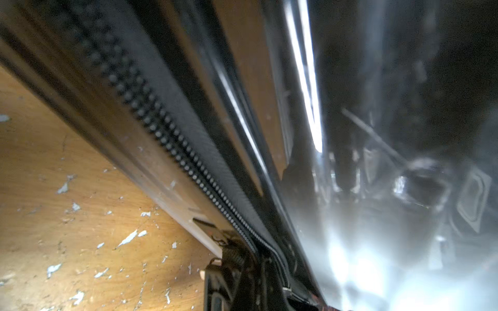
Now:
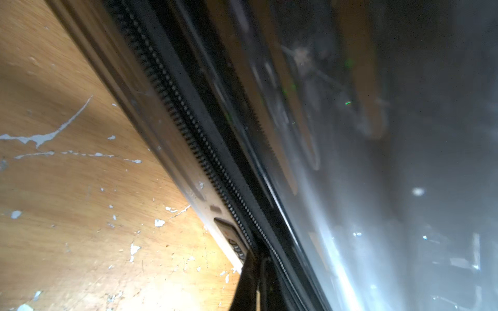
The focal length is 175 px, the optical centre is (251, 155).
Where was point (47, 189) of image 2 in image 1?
out of view
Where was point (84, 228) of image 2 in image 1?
out of view
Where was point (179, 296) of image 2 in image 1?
out of view
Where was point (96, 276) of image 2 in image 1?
out of view
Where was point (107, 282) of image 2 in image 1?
out of view
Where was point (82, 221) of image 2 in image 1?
out of view
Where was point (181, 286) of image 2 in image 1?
out of view
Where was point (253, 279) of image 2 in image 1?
on the gripper
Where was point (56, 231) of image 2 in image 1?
out of view
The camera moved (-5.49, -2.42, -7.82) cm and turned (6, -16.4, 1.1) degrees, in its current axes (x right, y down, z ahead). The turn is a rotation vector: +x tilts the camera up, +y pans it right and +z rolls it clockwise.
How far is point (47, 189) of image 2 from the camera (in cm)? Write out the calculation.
Same point in image 1: out of view, so can't triangulate
Estimated depth: about 11.6 cm
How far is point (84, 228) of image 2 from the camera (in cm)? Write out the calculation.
Same point in image 1: out of view, so can't triangulate
Estimated depth: about 12.7 cm
